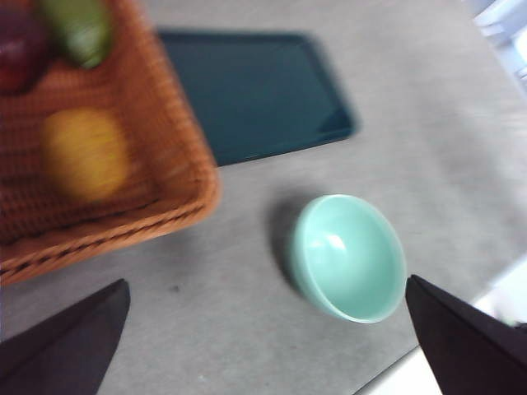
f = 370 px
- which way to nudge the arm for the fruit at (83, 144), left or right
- Left
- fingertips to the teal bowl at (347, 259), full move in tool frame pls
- 0.082 metres to the right, 0.131 metres down, 0.246 metres forward
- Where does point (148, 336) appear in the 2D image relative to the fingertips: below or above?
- Below
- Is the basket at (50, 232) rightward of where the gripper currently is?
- No
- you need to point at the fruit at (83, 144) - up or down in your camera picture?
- Up
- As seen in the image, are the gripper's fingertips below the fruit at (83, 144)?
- Yes
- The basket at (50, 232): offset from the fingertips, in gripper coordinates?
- 0.160 metres to the left, 0.048 metres down, 0.142 metres forward
